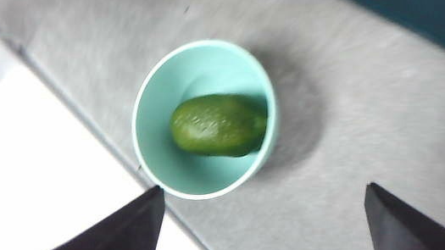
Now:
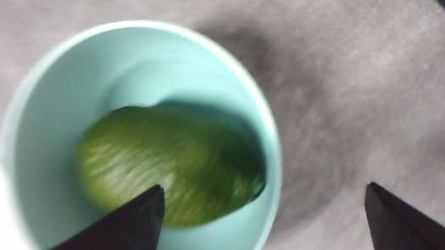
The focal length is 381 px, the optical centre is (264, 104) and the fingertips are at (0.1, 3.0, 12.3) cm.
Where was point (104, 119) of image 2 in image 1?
[182, 104]
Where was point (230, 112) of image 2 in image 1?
[252, 94]
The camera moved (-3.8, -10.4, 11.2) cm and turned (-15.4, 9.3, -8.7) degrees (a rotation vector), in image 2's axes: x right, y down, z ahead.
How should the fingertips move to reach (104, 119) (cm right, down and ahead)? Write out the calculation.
In image 1: (182, 104)
Lens distortion: small
With the camera's turn undone = (182, 104) rotated by (15.4, -9.3, 8.7) degrees = (118, -22)
Shift in y = -22 - 119 = -141 px
Pixels from centre = -22 - 104 = -126 px
Depth = (focal length * move down - pixels from centre * move ahead) / shift = (381 * (-10.4) - (-126) * 11.2) / (-141) = (-3962.4 - (-1411.2)) / (-141) = -2551.2 / (-141) = 18.1 cm
Right of the camera = (x - centre x) * depth / focal length = (104 - 264) * 18.1 / 381 = -7.6 cm
Down from the camera = (y - centre y) * depth / focal length = (119 - 104) * 18.1 / 381 = 0.7 cm
Offset = (right, down, depth) - fingertips = (-7.6, 0.7, 18.1) - (0.1, 3.0, 12.3) = (-7.7, -2.3, 5.8) cm
Between the fingers? no
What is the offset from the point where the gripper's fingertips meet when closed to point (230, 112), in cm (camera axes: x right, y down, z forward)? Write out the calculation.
In image 1: (252, 94)
Lens distortion: small
With the camera's turn undone = (252, 94) rotated by (15.4, -9.3, 8.7) degrees = (197, -20)
Shift in y = -20 - 112 = -132 px
Pixels from centre = -20 - 104 = -124 px
Depth = (focal length * move down - pixels from centre * move ahead) / shift = (381 * (-10.4) - (-124) * 11.2) / (-132) = (-3962.4 - (-1388.8)) / (-132) = -2573.6 / (-132) = 19.5 cm
Right of the camera = (x - centre x) * depth / focal length = (230 - 264) * 19.5 / 381 = -1.7 cm
Down from the camera = (y - centre y) * depth / focal length = (112 - 104) * 19.5 / 381 = 0.4 cm
Offset = (right, down, depth) - fingertips = (-1.7, 0.4, 19.5) - (0.1, 3.0, 12.3) = (-1.8, -2.6, 7.2) cm
Between the fingers? no
